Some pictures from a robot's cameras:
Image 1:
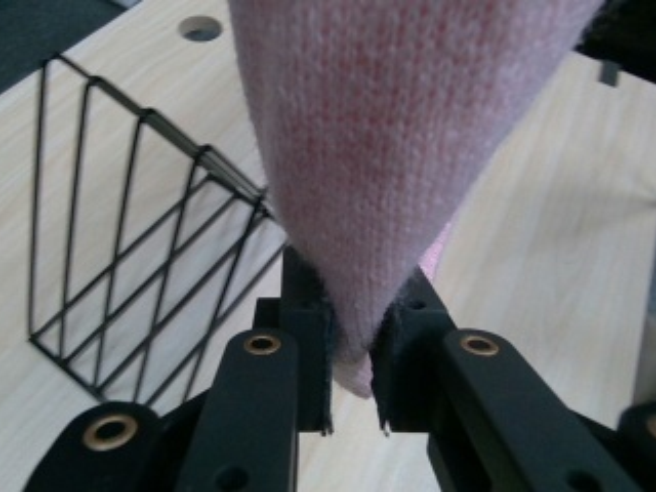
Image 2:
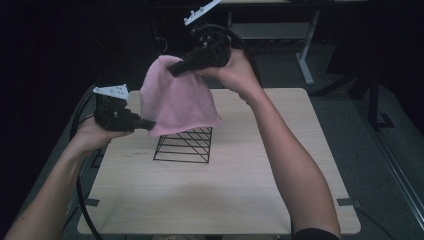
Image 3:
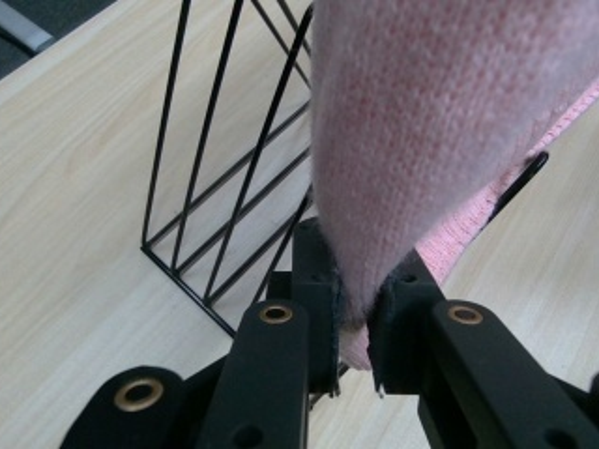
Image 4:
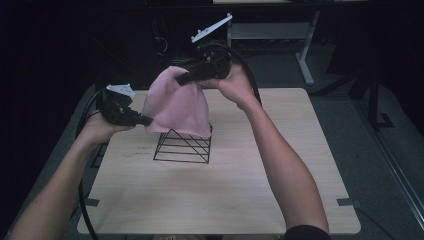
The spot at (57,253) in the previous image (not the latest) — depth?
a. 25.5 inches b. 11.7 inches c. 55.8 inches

b

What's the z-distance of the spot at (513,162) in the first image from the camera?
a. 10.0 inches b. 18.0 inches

b

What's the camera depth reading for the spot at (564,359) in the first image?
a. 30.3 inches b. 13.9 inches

b

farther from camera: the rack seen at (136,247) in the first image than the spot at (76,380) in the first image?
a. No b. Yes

b

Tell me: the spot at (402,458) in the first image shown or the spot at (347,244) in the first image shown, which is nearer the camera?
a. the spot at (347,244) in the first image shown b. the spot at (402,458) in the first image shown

a

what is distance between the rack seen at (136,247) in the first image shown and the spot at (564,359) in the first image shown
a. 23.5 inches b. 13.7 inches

b

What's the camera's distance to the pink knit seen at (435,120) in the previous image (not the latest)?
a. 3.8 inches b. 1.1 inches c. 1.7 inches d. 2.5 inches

d

